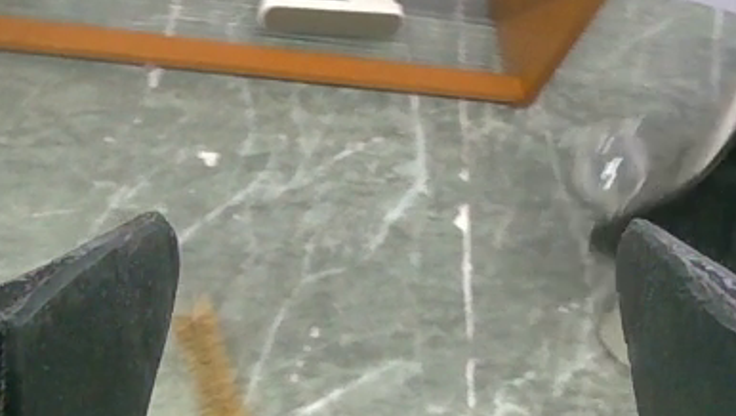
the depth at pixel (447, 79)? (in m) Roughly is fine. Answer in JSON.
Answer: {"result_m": 0.62}
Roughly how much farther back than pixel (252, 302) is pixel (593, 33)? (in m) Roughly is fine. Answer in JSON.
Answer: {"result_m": 0.20}
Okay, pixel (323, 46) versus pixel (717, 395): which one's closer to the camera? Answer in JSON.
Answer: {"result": "pixel (717, 395)"}
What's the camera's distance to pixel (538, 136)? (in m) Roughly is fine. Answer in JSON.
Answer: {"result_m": 0.63}
